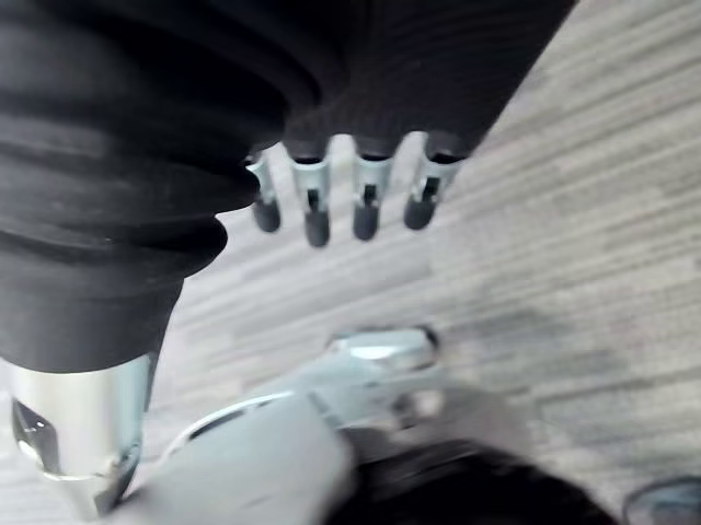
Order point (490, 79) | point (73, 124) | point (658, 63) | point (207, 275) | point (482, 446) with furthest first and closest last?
point (207, 275)
point (658, 63)
point (482, 446)
point (490, 79)
point (73, 124)

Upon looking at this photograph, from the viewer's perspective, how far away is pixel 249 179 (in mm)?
70

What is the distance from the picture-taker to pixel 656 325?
0.43 meters

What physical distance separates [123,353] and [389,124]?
3.79 inches

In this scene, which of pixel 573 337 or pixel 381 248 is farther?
pixel 381 248

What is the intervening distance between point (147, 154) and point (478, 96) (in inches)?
2.96

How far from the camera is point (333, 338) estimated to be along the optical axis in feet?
1.98

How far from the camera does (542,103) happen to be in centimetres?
52.1

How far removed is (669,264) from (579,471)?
0.30 m

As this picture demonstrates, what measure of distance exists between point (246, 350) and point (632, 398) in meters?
0.62

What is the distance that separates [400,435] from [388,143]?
15.8 cm

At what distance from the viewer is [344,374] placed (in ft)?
1.00

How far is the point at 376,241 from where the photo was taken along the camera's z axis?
59.7 cm

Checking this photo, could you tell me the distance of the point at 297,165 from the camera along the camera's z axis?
15.8 centimetres

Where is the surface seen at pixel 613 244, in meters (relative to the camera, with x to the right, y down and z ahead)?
(0.377, -0.040, 0.462)

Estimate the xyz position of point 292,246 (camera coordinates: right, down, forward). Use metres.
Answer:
(-0.096, -0.053, 0.663)

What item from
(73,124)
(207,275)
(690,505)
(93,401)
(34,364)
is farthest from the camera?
(207,275)

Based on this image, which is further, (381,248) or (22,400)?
(381,248)

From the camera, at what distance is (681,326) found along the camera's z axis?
0.42m

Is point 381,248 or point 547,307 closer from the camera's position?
point 547,307

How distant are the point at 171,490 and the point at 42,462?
0.06 meters

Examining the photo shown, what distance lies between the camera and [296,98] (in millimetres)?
65

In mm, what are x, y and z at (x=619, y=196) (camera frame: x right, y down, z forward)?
(389, -107, 467)
